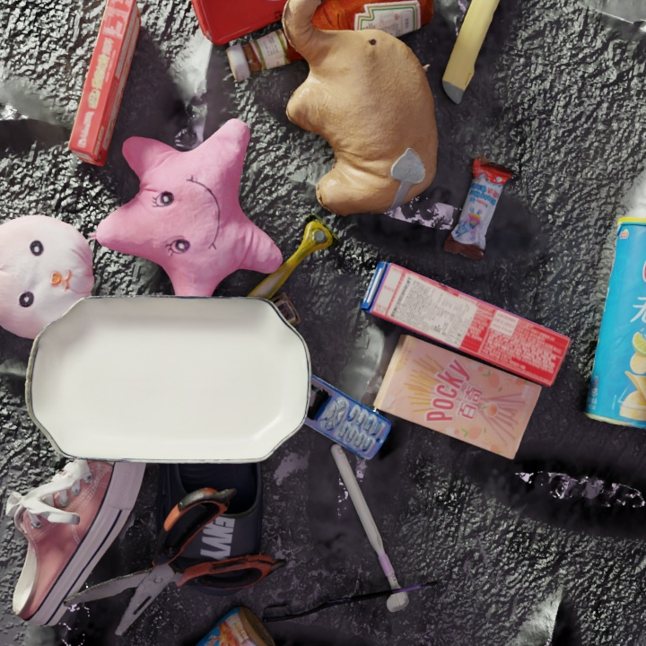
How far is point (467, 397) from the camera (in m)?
0.85
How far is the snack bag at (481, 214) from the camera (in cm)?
85.4
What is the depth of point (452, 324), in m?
0.82
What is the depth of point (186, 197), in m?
0.77
